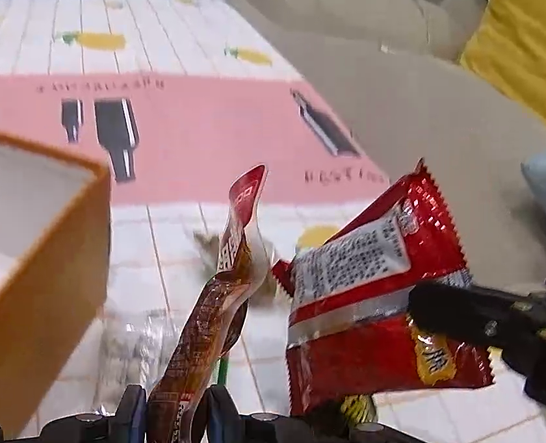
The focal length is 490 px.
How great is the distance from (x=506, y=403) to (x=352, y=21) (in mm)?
961

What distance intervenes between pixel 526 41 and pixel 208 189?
0.934 meters

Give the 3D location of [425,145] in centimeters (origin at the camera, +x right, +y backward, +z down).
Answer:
(22.6, -68.8, -11.5)

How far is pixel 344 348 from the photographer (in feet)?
0.703

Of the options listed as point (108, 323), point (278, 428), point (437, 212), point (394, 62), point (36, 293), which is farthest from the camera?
point (394, 62)

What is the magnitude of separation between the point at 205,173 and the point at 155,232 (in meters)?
0.106

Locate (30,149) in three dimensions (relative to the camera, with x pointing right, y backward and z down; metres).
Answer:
(-0.147, -0.271, -0.048)

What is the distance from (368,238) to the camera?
0.214 meters

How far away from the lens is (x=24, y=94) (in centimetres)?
53.8

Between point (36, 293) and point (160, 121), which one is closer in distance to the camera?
point (36, 293)

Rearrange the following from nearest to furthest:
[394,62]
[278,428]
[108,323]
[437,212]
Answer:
[278,428]
[437,212]
[108,323]
[394,62]

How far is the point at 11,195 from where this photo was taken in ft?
0.974

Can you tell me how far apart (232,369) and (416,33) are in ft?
3.694

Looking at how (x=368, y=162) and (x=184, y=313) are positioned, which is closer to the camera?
(x=184, y=313)

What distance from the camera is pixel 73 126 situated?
0.500m

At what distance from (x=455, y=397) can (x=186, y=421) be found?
0.301 meters

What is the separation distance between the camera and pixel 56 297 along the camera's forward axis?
0.784 ft

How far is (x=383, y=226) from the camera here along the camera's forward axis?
209 mm

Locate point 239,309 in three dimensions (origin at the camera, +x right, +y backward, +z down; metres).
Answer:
(-0.010, -0.150, 0.027)

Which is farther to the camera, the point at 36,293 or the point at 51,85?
the point at 51,85

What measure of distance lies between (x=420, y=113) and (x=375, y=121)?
123 mm

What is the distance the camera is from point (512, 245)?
0.561 metres

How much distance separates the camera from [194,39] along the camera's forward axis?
0.787 m
